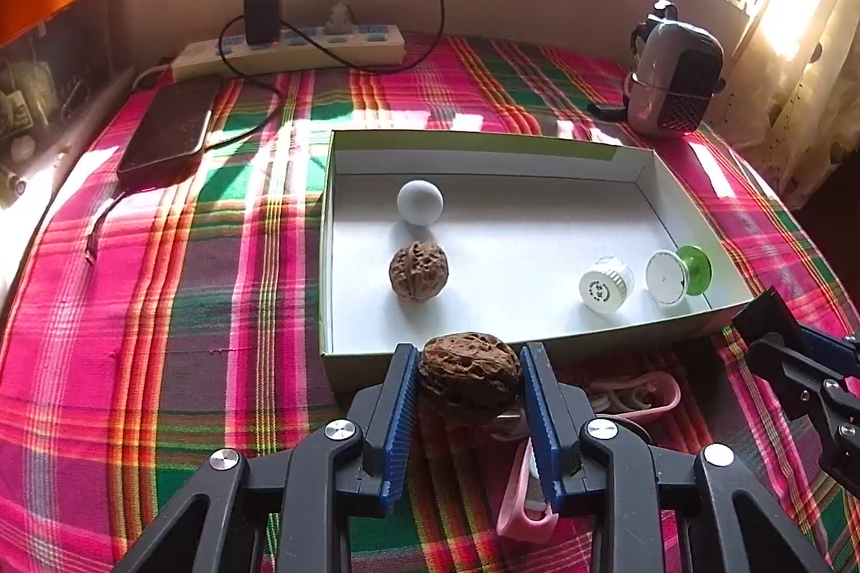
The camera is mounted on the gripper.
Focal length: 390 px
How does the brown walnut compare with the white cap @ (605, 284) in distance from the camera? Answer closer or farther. closer
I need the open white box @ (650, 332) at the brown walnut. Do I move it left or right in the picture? left
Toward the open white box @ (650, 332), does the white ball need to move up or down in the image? down
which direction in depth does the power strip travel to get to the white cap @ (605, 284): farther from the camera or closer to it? closer
